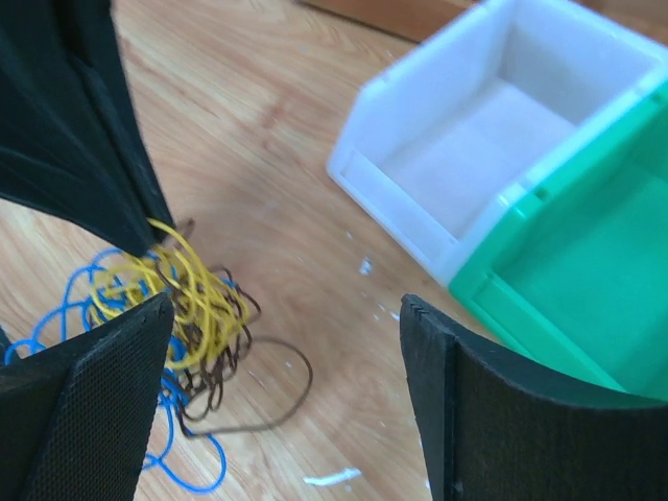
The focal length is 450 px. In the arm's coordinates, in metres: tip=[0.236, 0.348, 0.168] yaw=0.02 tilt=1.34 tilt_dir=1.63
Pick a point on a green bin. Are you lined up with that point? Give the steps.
Green bin: pixel (605, 277)
Going straight down, the gripper lands at: (340, 389)
Offset right in the image ~ 0.172 m
Offset up in the image ~ 0.063 m
Image right, in the arm's axes = (cos(yaw), sin(yaw)) = (cos(0.02), sin(0.02)) = (1.000, 0.020)
Image up, in the arm's axes = (-sin(yaw), cos(yaw)) = (-0.020, 1.000)
Move = offset right * image right + offset up * image up = 0.172 * (1.000, 0.020) + 0.063 * (-0.020, 1.000) = (0.171, 0.066) m
Target = tip + move = (0.236, 0.348) + (0.171, 0.066) = (0.407, 0.414) m
Length of the move = sqrt(0.171**2 + 0.066**2) = 0.183 m
Lined up (within 0.02 m)? 0.183 >= 0.02, so no
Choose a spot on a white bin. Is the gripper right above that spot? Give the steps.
White bin: pixel (492, 103)
Going straight down, the gripper lands at: (340, 389)
Offset right in the image ~ 0.130 m
Offset up in the image ~ 0.214 m
Image right, in the arm's axes = (cos(yaw), sin(yaw)) = (cos(0.02), sin(0.02)) = (1.000, 0.020)
Image up, in the arm's axes = (-sin(yaw), cos(yaw)) = (-0.020, 1.000)
Move = offset right * image right + offset up * image up = 0.130 * (1.000, 0.020) + 0.214 * (-0.020, 1.000) = (0.126, 0.217) m
Target = tip + move = (0.236, 0.348) + (0.126, 0.217) = (0.362, 0.565) m
Length of the move = sqrt(0.126**2 + 0.217**2) = 0.251 m
Lined up (within 0.02 m)? 0.251 >= 0.02, so no
